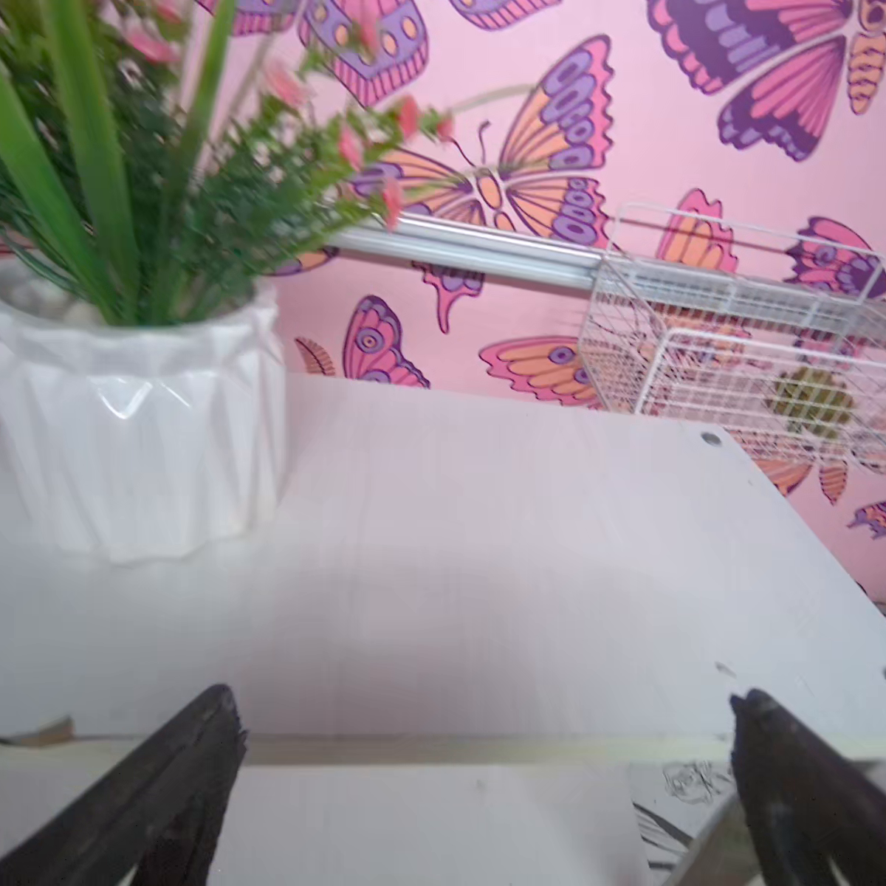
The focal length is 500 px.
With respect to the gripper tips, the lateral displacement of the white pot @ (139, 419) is 107 mm left.
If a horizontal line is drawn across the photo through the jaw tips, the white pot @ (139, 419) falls above it.
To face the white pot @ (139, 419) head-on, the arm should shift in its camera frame up.
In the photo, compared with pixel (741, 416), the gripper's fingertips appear lower.
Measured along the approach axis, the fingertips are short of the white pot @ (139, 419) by 76 mm.
